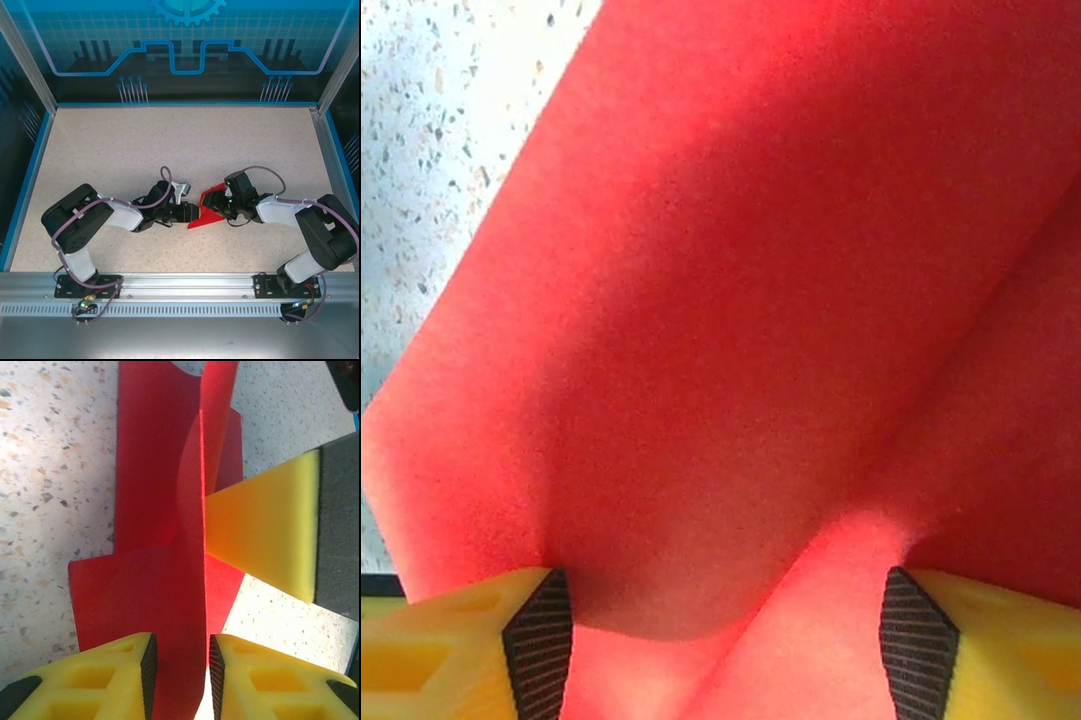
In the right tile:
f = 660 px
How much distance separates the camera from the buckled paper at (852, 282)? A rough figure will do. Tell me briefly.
The depth of the buckled paper at (852, 282) is 78 millimetres.
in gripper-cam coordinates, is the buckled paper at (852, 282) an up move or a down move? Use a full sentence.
In the camera picture, the jaws need to travel toward the buckled paper at (852, 282) by going up.
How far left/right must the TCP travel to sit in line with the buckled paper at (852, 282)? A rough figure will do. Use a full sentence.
Centering the tool tip on the buckled paper at (852, 282) calls for a sideways translation of 14 millimetres right.
